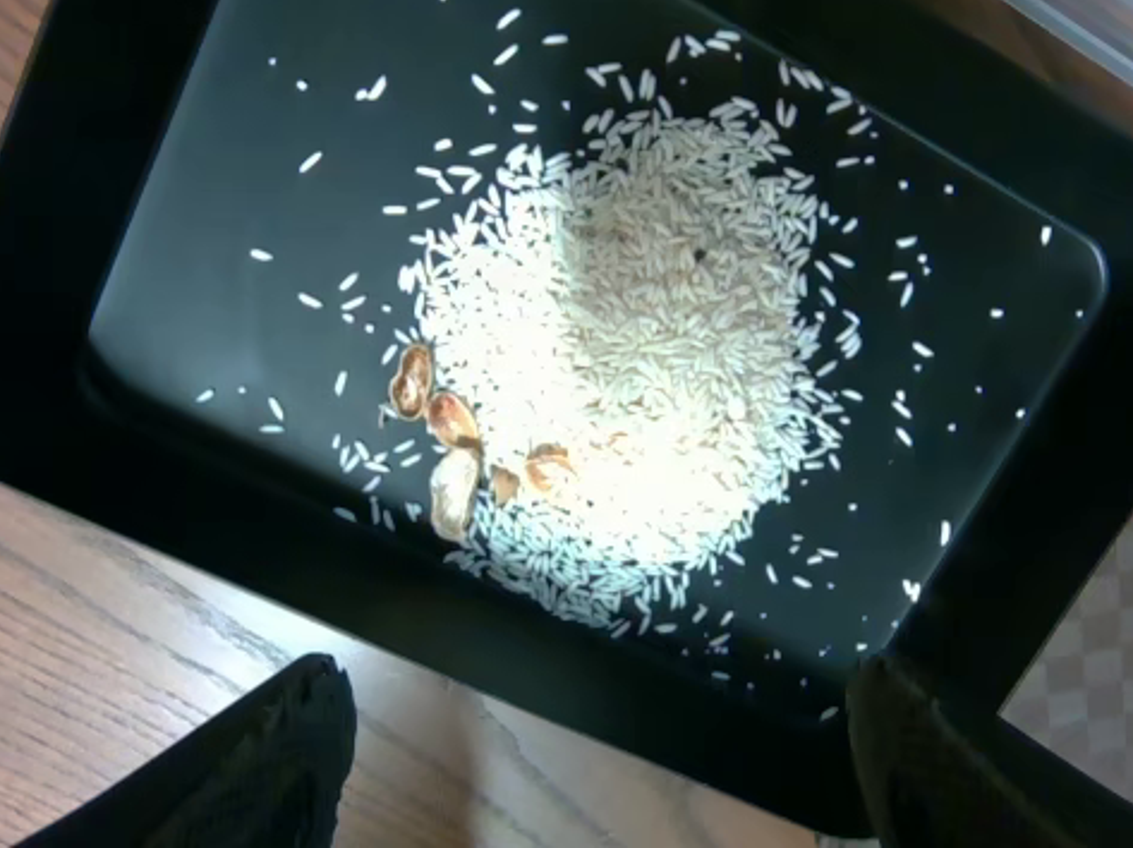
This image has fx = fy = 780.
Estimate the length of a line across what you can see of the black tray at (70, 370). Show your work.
Real size ~ 26.9 cm
Opposite edges: (35, 60), (1116, 530)
Size in the image = sqrt((1116 - 35)**2 + (530 - 60)**2) = 1179 px
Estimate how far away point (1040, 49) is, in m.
0.207
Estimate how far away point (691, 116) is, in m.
0.203
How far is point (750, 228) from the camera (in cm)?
20.9
